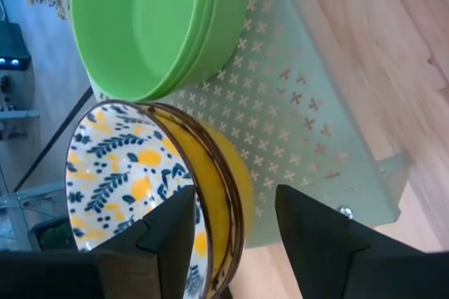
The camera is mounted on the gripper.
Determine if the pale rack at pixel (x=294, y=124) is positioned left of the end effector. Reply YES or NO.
NO.
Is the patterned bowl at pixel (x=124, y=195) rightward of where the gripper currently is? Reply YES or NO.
NO.
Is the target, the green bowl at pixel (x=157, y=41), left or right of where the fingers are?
Left.
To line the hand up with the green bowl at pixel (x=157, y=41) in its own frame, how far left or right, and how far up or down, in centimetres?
Left by 5.2 cm, up by 6.4 cm.
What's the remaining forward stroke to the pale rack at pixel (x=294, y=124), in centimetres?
5.8 cm.
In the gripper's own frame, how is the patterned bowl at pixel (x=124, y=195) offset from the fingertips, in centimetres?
Left by 7.2 cm, down by 3.7 cm, forward by 6.9 cm.
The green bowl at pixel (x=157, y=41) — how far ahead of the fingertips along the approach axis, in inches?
4.6 in.
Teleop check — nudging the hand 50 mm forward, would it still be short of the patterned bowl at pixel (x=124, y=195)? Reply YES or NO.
YES.
